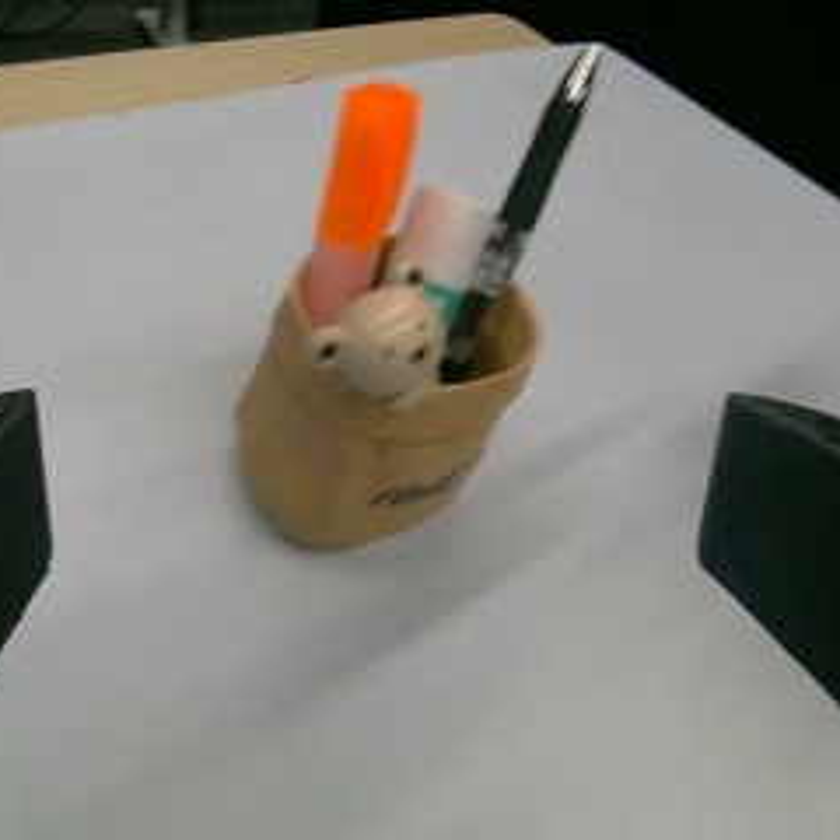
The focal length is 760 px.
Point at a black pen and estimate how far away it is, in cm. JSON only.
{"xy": [565, 110], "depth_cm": 21.3}
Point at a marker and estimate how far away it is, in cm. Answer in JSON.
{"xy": [379, 110], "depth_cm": 18.7}
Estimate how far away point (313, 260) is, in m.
0.217
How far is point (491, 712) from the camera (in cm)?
22.9
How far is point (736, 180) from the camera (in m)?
0.472
